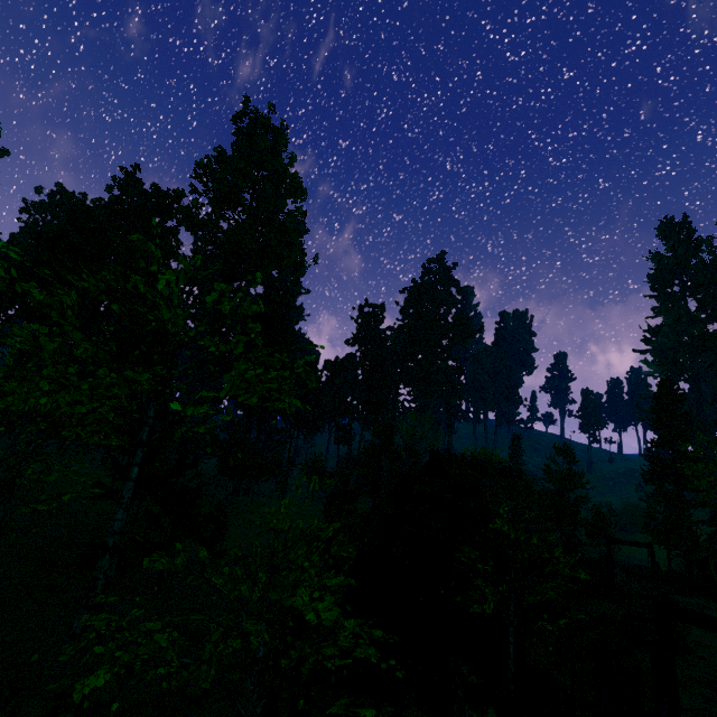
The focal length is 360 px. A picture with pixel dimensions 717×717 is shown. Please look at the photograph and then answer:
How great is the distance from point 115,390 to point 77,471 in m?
28.4

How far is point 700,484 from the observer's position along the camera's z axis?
108 ft

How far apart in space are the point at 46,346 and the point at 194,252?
32.2 meters

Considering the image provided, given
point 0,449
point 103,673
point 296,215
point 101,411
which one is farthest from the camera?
point 296,215

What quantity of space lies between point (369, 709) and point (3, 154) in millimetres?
56347

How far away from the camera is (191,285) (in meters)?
66.6

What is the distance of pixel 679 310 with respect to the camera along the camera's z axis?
73625 mm

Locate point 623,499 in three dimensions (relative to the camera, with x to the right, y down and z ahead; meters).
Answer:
(57.42, 30.47, 77.69)

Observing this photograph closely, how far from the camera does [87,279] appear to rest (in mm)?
11266

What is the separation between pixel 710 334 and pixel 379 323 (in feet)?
211

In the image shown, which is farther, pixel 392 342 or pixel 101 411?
pixel 392 342

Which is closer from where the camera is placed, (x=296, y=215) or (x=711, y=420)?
(x=296, y=215)

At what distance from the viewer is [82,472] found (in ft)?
110

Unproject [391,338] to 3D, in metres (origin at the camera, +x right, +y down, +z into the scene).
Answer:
(7.11, -4.22, 77.12)

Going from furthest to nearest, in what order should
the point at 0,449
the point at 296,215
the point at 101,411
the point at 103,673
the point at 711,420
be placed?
the point at 711,420, the point at 296,215, the point at 0,449, the point at 101,411, the point at 103,673

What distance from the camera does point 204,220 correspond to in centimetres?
4403

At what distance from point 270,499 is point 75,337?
152 feet

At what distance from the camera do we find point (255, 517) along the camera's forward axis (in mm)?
36656

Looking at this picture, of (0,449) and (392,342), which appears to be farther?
(392,342)

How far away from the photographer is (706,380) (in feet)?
241

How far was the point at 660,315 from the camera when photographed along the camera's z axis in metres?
77.8

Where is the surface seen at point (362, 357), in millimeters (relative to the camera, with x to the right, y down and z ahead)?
(768, -110, 70188)

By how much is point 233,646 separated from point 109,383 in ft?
27.5
